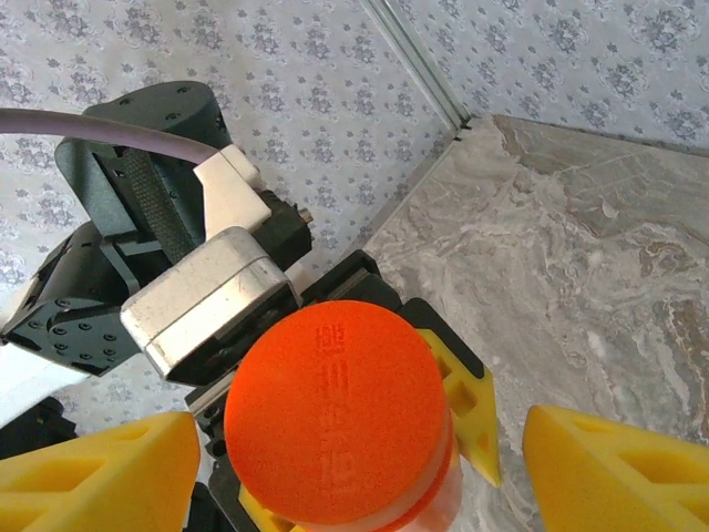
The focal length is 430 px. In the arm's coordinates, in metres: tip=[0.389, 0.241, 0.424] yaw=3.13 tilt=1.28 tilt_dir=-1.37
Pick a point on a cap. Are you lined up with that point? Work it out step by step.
Cap: pixel (334, 403)
Going straight down, the gripper lands at: (360, 430)
Offset right in the image ≈ 0.000 m
Offset up in the image ≈ 0.003 m
Image right, in the arm's axes = (cos(yaw), sin(yaw)) = (cos(3.13), sin(3.13)) = (-1.000, 0.012)
Image up, in the arm's axes = (-sin(yaw), cos(yaw)) = (-0.012, -1.000)
Move = offset right × image right + offset up × image up = 0.000 × (-1.000, 0.012) + 0.003 × (-0.012, -1.000) = (0.000, -0.003) m
Target = tip + move = (0.389, 0.241) + (0.000, -0.003) = (0.389, 0.238) m
Length of the move = √(0.000² + (-0.003)²) = 0.003 m
Lined up (within 0.02 m)? 0.003 < 0.02, so yes
